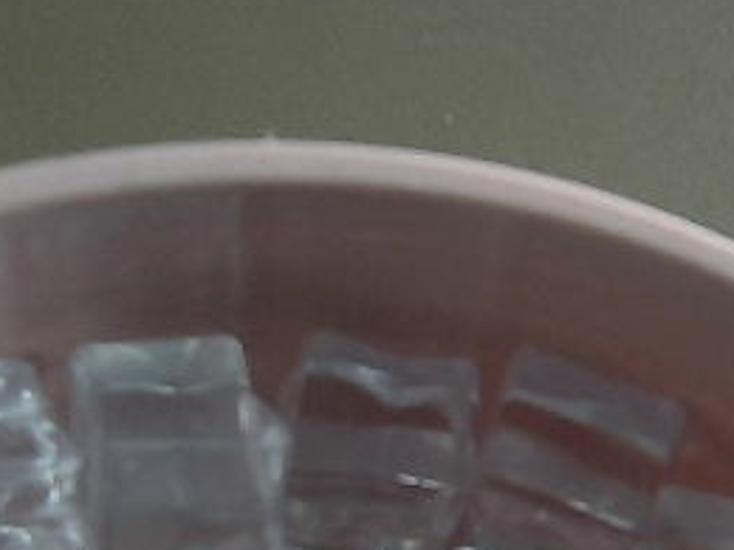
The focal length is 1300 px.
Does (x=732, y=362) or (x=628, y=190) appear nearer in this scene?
(x=732, y=362)

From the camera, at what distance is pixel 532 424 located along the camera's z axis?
6.34 inches

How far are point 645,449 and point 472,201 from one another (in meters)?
0.058

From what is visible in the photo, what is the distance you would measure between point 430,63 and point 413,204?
0.332 ft

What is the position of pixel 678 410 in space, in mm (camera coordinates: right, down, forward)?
(38, 16, 155)

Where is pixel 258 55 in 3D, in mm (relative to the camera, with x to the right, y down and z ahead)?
(-17, -34, 215)

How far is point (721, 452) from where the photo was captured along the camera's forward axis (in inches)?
6.18

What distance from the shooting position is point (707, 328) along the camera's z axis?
127 mm

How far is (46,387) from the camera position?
0.157m

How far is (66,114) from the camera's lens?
0.214 meters

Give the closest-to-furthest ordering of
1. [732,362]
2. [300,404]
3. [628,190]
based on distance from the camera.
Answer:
[732,362] < [300,404] < [628,190]

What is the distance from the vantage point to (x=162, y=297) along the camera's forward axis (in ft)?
0.494

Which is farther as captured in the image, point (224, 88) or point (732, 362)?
point (224, 88)

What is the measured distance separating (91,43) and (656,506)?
0.380 ft

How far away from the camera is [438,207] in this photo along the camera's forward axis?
117 mm

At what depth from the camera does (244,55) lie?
21.5 cm

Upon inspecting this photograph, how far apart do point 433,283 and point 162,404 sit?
0.039 metres

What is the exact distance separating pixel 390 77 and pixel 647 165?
1.73 inches

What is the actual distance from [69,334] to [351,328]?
33 millimetres

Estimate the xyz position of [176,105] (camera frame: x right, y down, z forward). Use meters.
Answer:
(-0.030, -0.026, 0.214)

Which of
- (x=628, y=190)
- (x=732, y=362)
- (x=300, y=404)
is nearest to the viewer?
(x=732, y=362)

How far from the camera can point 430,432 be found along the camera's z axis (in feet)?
0.533
